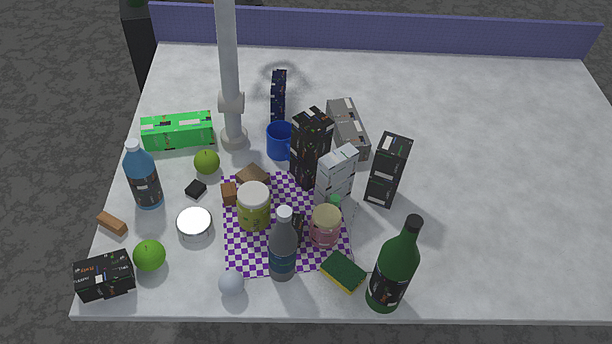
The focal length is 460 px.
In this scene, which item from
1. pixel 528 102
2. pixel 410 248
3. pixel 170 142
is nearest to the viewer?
pixel 410 248

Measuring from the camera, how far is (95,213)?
2.114 metres

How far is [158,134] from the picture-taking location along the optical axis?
1210 mm

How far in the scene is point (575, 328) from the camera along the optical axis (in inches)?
74.58

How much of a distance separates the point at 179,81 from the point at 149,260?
66.9 cm

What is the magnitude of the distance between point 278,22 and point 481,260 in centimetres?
97.7

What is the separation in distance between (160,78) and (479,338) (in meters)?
1.551

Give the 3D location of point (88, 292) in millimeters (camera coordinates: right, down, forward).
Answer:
(-441, 244, 932)

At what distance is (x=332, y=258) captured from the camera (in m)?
1.042

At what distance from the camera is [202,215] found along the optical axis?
3.570ft

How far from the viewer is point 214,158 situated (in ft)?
3.869

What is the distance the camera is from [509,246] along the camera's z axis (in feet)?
3.693

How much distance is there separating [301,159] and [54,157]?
1.727 metres

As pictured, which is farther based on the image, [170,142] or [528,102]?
[528,102]

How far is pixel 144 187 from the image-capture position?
41.86 inches

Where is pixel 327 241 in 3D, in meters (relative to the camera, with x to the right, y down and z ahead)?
(0.049, 0.159, 1.054)

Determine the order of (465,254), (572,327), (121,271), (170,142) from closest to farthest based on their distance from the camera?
(121,271) < (465,254) < (170,142) < (572,327)

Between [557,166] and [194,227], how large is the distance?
1013 millimetres

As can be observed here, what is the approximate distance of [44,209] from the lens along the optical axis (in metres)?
2.112

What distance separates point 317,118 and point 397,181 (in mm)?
240

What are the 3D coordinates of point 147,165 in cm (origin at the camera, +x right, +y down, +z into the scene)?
(-35.5, -1.5, 103.0)

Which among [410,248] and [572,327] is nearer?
[410,248]
